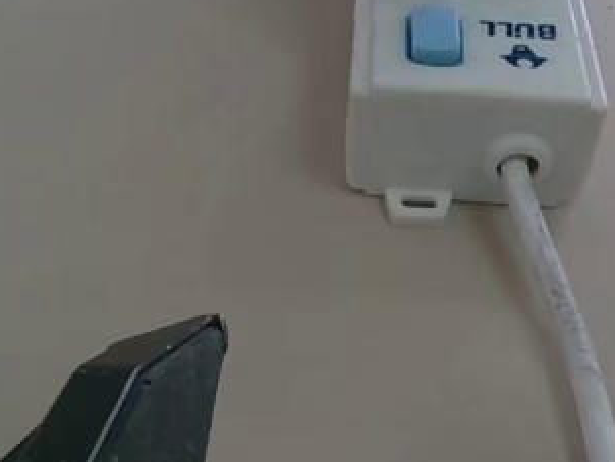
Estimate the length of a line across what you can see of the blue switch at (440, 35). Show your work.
Physical span ≈ 1.3 cm
Edge pixels: (406, 35), (463, 35)
Apparent span = 463 − 406 = 57 px
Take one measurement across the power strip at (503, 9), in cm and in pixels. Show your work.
Physical span ≈ 5.4 cm
Edge pixels: (357, 9), (583, 9)
Apparent span = 583 − 357 = 226 px
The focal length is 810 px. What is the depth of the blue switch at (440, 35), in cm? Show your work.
Distance = focal length × physical span ÷ apparent span = 810 × 1.3 ÷ 57 = 18.5 cm
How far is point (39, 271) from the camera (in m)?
0.175
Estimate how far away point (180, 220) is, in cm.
18.6
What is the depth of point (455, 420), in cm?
15.9
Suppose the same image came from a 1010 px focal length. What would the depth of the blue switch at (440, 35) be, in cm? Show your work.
Distance = focal length × physical span ÷ apparent span = 1010 × 1.3 ÷ 57 = 23.0 cm
